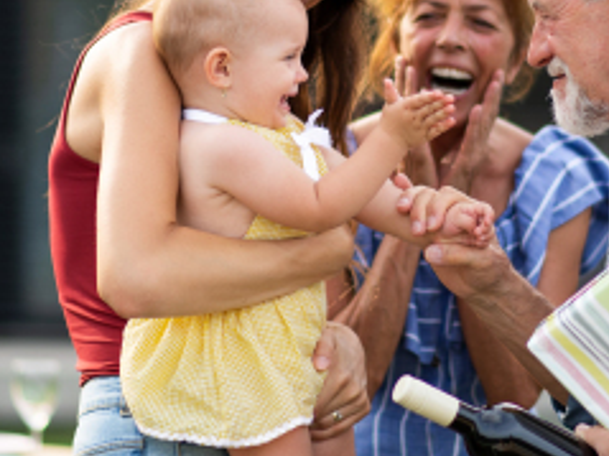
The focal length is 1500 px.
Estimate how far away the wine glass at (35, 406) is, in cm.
384.6
